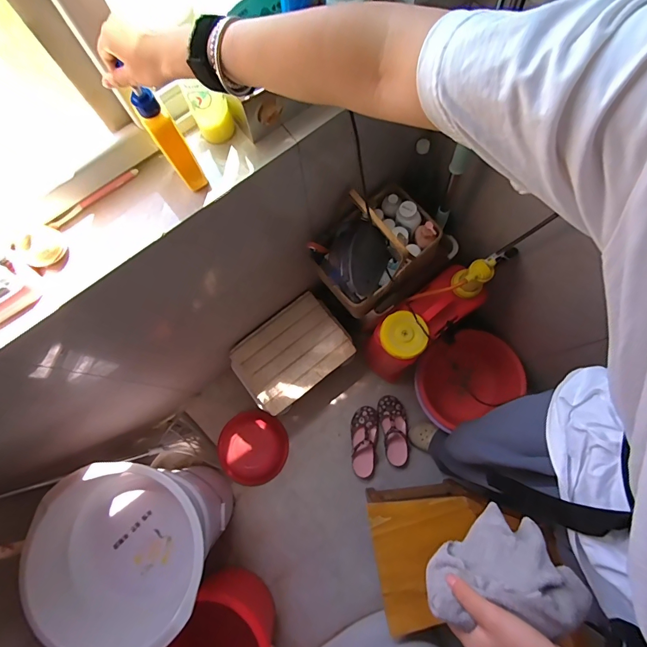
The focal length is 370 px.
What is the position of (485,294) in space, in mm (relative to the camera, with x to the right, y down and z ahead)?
(445, -80, 1032)

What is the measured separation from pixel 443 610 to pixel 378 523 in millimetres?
680

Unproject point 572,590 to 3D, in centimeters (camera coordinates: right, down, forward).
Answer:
(25.3, 27.1, 37.7)

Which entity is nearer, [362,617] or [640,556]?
[640,556]

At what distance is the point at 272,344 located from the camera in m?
1.22

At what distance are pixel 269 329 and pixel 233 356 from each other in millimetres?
147

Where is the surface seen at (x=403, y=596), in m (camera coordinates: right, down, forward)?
(0.205, 0.701, 0.948)

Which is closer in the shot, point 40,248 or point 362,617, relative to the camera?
point 40,248

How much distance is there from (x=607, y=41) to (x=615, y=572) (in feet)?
1.63

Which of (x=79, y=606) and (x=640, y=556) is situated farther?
(x=79, y=606)

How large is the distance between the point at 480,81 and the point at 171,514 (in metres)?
1.13

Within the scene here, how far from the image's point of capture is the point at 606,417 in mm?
436

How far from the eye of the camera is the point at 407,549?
0.97 meters

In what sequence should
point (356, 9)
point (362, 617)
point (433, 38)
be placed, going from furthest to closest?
point (362, 617)
point (356, 9)
point (433, 38)

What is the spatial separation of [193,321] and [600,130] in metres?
1.07

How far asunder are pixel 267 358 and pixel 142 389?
38.4cm

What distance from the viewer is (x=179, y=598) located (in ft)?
2.94

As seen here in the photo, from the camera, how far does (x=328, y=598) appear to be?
1221mm

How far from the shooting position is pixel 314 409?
4.480ft

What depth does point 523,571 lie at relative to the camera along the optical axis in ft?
1.25

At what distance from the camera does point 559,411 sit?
0.50m

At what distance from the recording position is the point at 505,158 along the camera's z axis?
9.43 inches

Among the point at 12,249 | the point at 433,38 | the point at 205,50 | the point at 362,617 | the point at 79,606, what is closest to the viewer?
the point at 433,38
